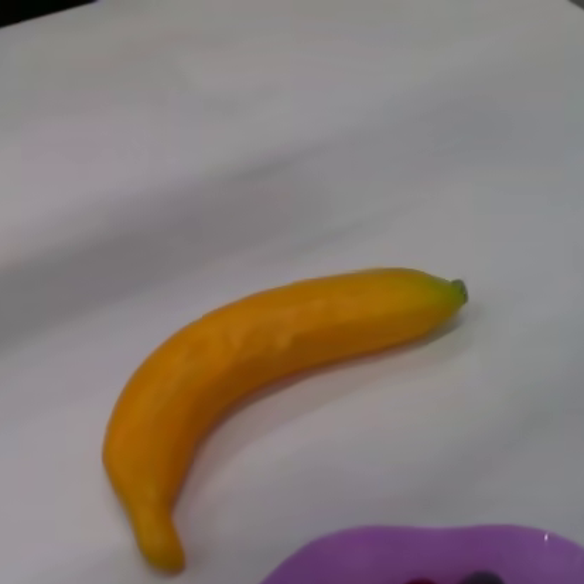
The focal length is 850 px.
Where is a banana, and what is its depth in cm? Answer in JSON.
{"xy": [263, 376], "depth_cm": 38.0}
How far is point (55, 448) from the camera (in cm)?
37.2
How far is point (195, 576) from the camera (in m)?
0.33
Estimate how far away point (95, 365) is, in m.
0.41
